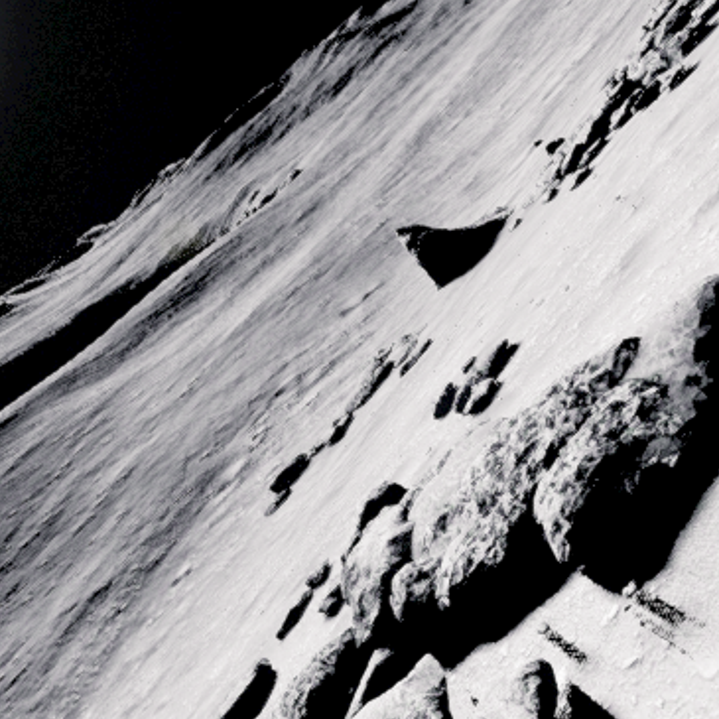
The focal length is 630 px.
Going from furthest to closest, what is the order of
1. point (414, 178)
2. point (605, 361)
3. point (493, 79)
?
1. point (493, 79)
2. point (414, 178)
3. point (605, 361)

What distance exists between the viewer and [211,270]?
68092 millimetres

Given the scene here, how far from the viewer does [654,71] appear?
12971 millimetres

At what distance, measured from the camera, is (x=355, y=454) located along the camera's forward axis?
43.4 feet

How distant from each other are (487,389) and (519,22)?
53741 millimetres

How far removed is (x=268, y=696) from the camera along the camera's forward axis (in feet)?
24.7

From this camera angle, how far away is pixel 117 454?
3309cm

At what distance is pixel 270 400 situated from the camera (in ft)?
80.2

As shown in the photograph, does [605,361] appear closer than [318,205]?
Yes

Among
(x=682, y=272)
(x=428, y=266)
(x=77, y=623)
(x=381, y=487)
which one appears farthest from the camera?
(x=77, y=623)

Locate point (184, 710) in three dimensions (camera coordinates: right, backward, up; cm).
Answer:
(-302, -1094, -586)

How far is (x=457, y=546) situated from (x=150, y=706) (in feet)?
36.2

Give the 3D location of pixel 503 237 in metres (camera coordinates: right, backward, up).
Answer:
(3.64, -16.64, 3.23)

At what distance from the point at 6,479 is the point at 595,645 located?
4820cm

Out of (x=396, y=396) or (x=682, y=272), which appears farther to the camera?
(x=396, y=396)

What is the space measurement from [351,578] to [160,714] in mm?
8483

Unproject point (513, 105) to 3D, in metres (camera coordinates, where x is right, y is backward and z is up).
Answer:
(8.30, -34.65, 14.09)

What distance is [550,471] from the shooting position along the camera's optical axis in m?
3.92

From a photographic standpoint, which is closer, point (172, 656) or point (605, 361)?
point (605, 361)

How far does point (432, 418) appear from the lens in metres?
9.84

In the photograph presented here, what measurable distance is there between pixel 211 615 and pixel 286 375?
41.5ft

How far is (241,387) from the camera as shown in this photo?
2788 cm

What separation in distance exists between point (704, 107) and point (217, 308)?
4723 cm
